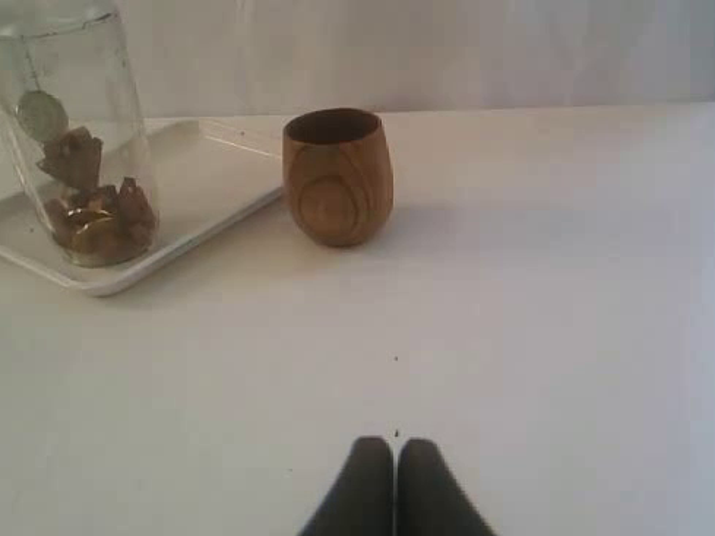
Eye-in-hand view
the wooden cup located at (335, 177) real width	7.1 cm.
